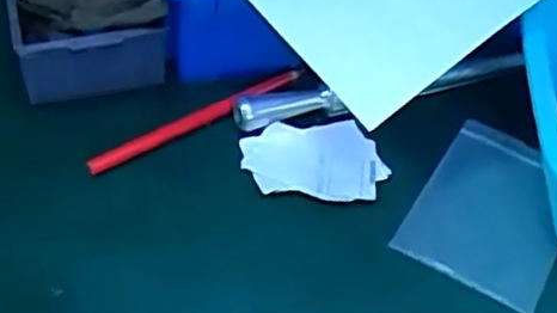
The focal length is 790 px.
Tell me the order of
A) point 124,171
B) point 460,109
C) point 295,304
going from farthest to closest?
point 460,109 > point 124,171 > point 295,304

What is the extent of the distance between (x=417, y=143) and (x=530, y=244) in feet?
0.302

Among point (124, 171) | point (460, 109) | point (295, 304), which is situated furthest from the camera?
point (460, 109)

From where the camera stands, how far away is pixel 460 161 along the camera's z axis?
1.618ft

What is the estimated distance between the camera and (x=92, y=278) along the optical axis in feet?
1.374

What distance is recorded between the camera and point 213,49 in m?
0.501

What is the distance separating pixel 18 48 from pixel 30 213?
0.098 meters

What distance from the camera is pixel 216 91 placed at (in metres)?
0.529

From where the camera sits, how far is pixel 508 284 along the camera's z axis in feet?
1.424

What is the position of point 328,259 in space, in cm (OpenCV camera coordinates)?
(2.6, 5.6, 43.4)

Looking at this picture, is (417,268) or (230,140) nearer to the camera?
(417,268)

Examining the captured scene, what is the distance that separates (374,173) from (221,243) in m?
0.102

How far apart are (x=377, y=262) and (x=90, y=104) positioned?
0.207 meters

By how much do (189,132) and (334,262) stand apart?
12.5 centimetres

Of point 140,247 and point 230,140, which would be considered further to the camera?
point 230,140

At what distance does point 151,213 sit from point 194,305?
2.62 inches

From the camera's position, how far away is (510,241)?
453mm

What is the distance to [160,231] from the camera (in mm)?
441

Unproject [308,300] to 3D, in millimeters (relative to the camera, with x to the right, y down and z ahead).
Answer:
(15, 75, 418)

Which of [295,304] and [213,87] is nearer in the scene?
[295,304]

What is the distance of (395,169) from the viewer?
1.588 feet

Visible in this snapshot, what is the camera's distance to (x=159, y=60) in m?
0.496

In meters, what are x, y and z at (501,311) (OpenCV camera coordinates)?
(0.115, 0.080, 0.423)
